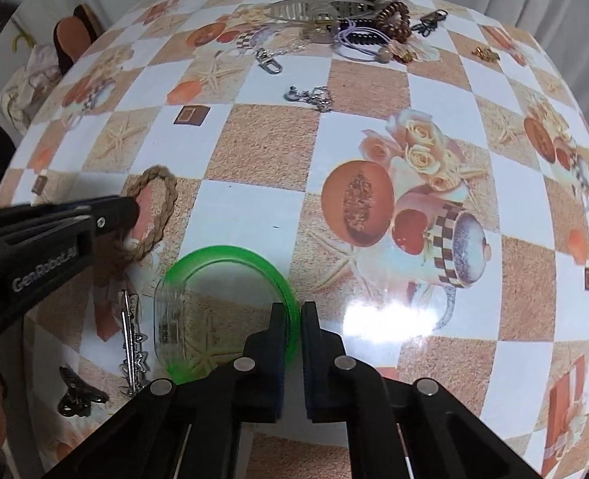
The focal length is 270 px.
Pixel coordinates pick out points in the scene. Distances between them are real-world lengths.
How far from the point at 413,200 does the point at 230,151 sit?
0.12 meters

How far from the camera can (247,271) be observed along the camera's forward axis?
0.14 meters

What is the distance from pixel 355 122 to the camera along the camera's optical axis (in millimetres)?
165

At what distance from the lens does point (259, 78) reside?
0.604ft

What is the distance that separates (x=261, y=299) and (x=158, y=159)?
12.0cm

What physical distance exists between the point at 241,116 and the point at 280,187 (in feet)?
0.21

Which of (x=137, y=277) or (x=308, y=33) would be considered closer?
(x=137, y=277)

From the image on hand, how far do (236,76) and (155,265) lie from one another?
0.16 metres

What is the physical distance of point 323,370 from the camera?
7.3 centimetres

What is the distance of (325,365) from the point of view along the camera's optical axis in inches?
2.96

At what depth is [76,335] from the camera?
132 mm

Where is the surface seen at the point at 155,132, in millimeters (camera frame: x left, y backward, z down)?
(106, -175, -82)

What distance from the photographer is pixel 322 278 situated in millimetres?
136

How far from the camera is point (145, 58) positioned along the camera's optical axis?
0.21 metres

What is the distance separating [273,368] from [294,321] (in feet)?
0.18

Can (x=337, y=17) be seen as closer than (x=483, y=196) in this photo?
No

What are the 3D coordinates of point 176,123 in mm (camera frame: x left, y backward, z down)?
(88, -175, -87)

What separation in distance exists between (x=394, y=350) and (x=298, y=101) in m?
0.17

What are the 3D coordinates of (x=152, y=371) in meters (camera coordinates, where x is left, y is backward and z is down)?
(0.080, -0.125, 0.075)

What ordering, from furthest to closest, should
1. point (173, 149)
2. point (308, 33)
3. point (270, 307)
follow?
point (308, 33) → point (173, 149) → point (270, 307)

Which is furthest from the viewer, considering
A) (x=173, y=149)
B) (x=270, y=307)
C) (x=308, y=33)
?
(x=308, y=33)

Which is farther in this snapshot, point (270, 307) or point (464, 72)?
point (464, 72)

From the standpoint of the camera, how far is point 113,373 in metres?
0.12
